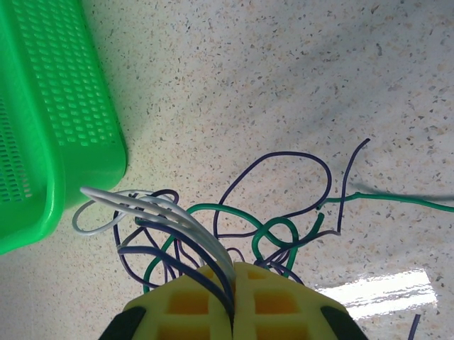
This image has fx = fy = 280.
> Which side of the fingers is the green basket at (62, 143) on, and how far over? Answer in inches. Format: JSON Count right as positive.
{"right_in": -5.3}
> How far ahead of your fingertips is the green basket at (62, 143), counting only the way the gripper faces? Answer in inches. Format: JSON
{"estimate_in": 5.4}
